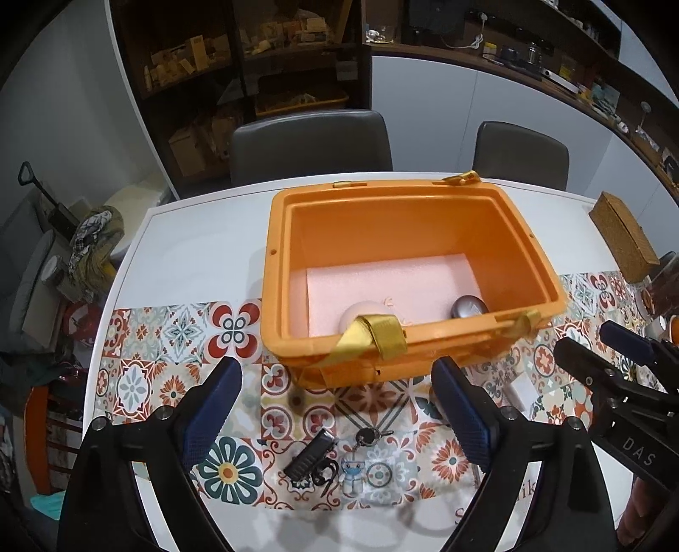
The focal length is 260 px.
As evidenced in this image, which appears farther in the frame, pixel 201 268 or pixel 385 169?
pixel 385 169

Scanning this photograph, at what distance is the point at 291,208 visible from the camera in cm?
28.3

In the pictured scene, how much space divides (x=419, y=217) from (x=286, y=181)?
33.7cm

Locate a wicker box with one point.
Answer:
(624,235)

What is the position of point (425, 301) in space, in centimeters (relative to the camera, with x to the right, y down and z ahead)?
(12.4, 1.8, 34.9)

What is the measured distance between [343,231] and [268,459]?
11.78 inches

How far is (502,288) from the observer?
0.29m

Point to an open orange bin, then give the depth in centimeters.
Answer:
(526, 259), 23.5 centimeters

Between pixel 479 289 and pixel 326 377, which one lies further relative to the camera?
pixel 479 289

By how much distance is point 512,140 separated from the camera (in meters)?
0.47

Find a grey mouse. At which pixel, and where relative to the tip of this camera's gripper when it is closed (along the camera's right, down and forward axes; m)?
(467, 305), offset (0.171, -0.012, 0.180)

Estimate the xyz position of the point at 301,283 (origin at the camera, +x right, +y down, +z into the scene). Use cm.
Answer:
(-4.3, -0.6, 31.5)

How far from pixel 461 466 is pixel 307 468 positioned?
7.34 inches

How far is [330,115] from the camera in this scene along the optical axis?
496 millimetres

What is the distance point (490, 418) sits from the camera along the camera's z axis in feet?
0.22

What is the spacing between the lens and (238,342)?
1.117 ft

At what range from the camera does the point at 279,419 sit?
11.17 inches

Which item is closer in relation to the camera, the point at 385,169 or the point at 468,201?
the point at 468,201

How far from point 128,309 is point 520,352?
0.67 metres

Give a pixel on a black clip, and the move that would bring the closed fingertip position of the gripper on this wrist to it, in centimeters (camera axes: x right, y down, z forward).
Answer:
(325, 474), offset (-1.3, 18.0, 11.7)

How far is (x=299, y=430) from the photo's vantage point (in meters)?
0.28
